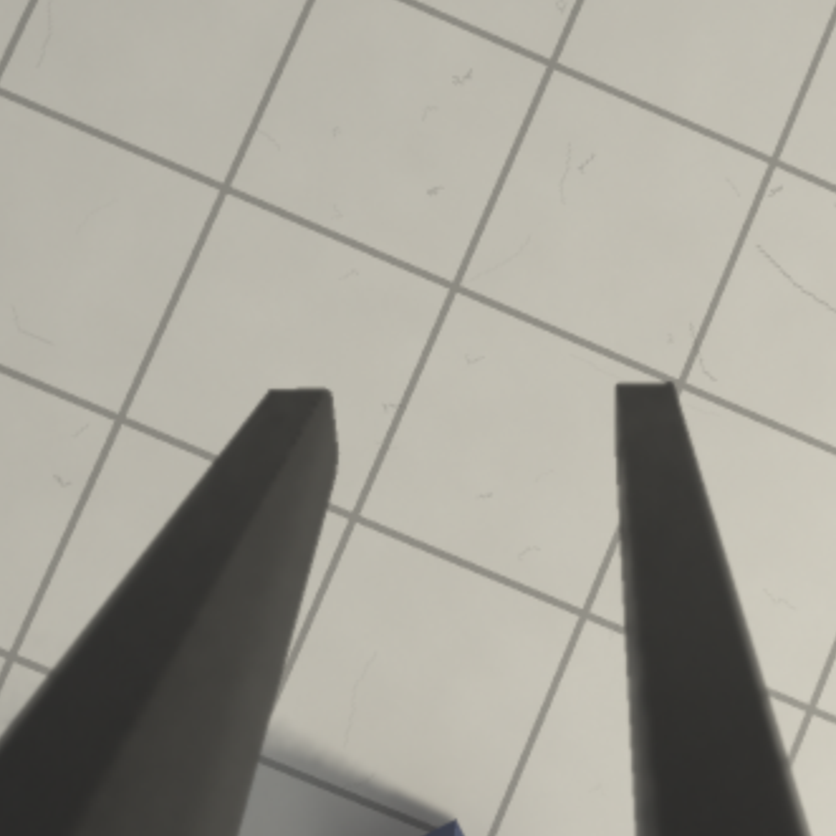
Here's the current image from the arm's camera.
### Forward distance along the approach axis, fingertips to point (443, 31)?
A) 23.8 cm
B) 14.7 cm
B

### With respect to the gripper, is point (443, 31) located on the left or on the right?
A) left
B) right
A

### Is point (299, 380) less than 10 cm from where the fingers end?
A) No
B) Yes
A

